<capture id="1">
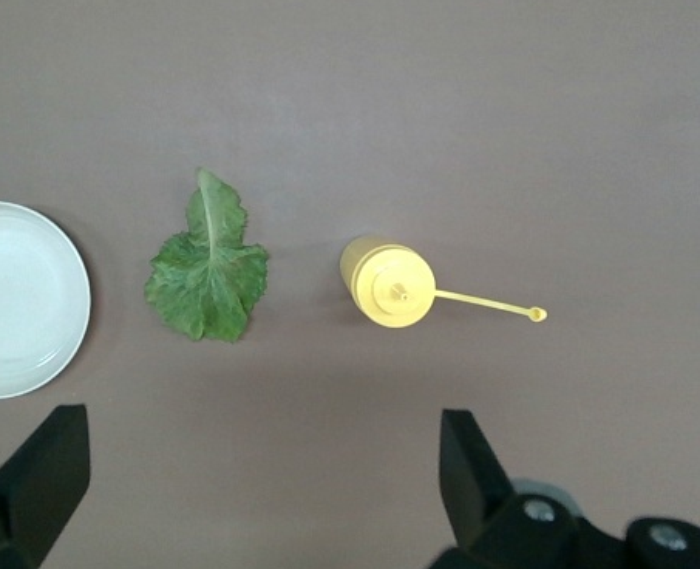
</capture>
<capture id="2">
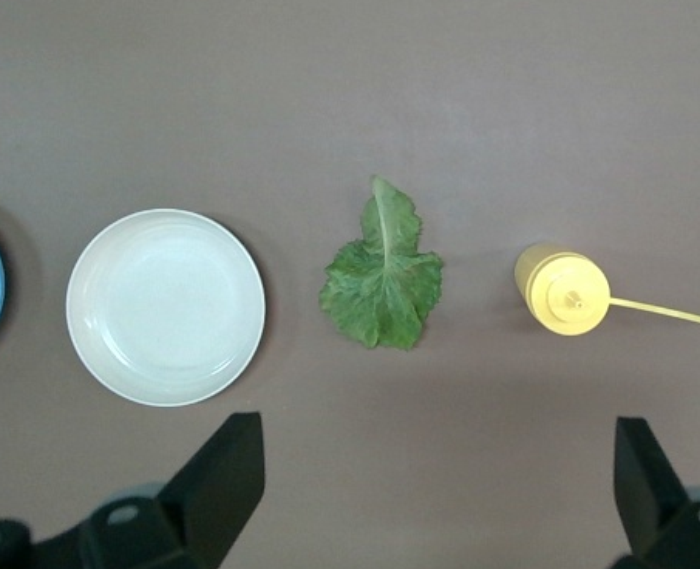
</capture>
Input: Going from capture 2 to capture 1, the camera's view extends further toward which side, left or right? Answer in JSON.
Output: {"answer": "right"}
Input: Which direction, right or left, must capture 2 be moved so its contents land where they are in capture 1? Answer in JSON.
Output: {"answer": "left"}
